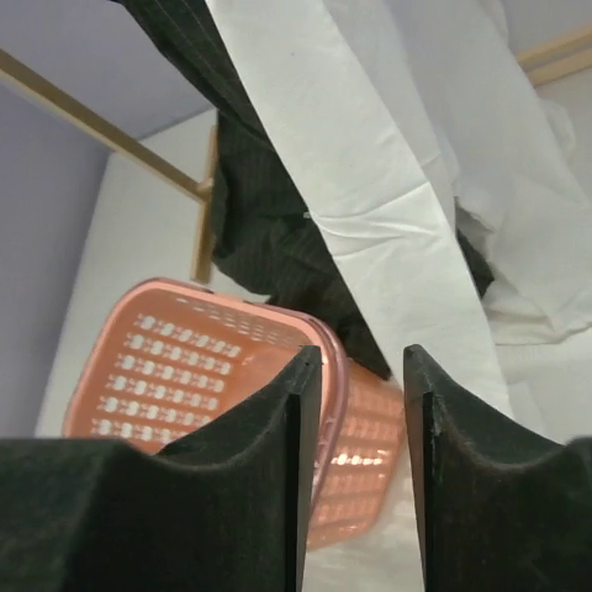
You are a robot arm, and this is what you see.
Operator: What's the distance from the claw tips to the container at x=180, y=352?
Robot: around 42.6 cm
